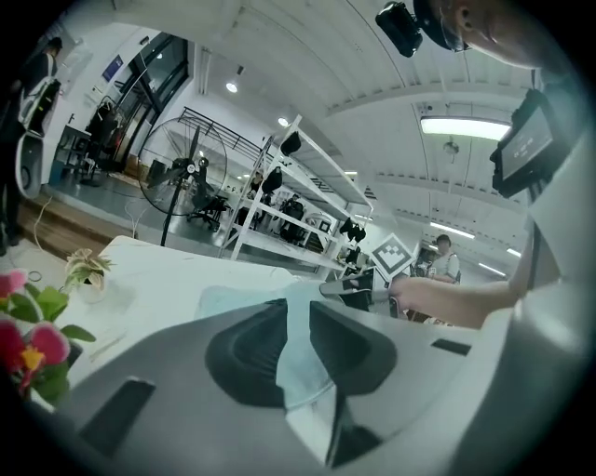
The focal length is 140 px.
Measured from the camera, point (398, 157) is 2.08 metres away.
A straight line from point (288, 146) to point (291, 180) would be 0.46 metres long.
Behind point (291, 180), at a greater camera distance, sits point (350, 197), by 0.85 metres.
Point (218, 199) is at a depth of 2.25 metres.
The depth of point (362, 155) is 2.56 metres.
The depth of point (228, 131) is 5.11 metres.
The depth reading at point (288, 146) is 1.17 metres.
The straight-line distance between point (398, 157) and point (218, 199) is 3.35 metres.
